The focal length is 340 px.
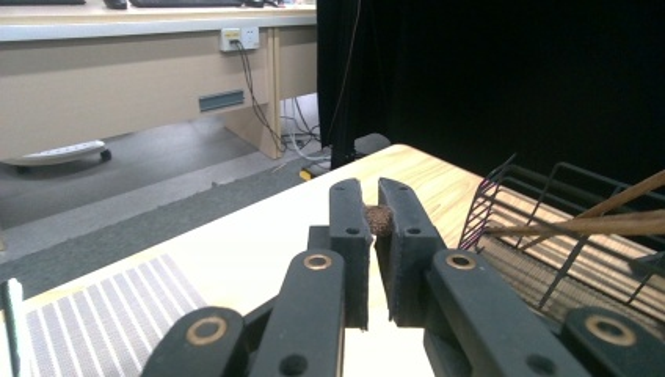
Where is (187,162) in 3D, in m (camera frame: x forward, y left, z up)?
(1.770, 0.759, 0.135)

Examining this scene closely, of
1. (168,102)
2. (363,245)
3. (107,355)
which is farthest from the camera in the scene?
(168,102)

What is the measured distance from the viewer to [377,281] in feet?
1.29

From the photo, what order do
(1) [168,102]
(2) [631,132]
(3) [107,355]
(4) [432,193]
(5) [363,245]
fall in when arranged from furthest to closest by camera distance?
1. (1) [168,102]
2. (2) [631,132]
3. (4) [432,193]
4. (3) [107,355]
5. (5) [363,245]

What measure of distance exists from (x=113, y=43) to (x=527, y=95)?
1.43 metres

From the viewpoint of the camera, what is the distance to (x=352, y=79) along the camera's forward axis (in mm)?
1492

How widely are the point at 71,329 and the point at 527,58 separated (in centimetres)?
133.6

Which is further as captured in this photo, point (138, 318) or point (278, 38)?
point (278, 38)

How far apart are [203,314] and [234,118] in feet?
6.97

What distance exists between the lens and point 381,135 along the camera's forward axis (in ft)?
6.36

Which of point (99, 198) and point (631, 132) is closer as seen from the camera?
point (631, 132)

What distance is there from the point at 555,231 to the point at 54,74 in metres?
1.41

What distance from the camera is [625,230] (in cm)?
23.5

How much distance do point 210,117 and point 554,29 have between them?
1970 millimetres

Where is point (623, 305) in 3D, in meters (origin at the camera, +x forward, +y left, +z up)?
(0.385, -0.331, -0.133)

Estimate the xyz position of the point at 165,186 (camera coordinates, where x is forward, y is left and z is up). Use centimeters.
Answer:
(157.2, 77.7, 1.1)

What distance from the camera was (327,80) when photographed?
150.3cm

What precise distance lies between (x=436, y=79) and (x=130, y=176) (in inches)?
57.95

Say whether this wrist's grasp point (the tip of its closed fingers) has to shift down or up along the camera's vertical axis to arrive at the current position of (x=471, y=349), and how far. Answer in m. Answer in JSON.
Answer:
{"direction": "down", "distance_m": 0.019}

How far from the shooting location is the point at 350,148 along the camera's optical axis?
5.563 ft

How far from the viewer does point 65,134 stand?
1.19 meters

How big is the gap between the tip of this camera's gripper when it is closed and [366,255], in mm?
36

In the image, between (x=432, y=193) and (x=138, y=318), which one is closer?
(x=138, y=318)

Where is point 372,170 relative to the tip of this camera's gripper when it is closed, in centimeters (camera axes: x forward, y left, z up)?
(50.5, -6.2, 4.0)

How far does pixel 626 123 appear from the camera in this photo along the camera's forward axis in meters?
0.98

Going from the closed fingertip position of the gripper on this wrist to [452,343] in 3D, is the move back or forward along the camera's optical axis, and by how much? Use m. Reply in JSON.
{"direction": "back", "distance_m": 0.045}

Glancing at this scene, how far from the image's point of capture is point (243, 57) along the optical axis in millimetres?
1466
